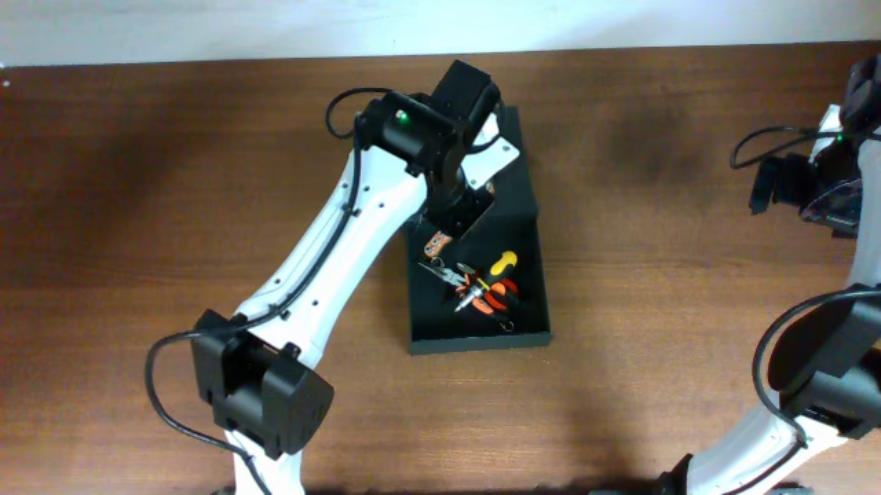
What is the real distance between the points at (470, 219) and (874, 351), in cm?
37.8
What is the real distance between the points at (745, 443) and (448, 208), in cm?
36.7
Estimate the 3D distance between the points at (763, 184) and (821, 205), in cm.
6.7
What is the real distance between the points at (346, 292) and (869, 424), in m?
0.430
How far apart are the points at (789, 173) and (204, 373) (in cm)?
65.9
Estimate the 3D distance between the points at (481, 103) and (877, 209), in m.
0.348
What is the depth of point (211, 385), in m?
0.485
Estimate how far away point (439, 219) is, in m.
0.682
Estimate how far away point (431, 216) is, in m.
0.685
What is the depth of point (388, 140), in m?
0.507
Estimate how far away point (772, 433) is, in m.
0.558
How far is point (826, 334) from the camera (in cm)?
47.4
